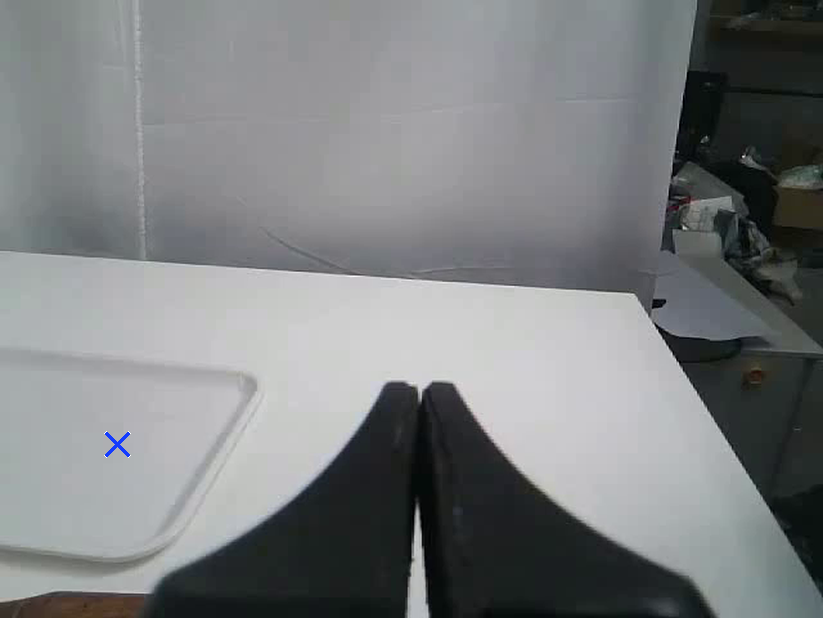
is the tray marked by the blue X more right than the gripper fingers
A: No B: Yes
A
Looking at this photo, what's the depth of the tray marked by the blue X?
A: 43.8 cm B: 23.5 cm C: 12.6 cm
A
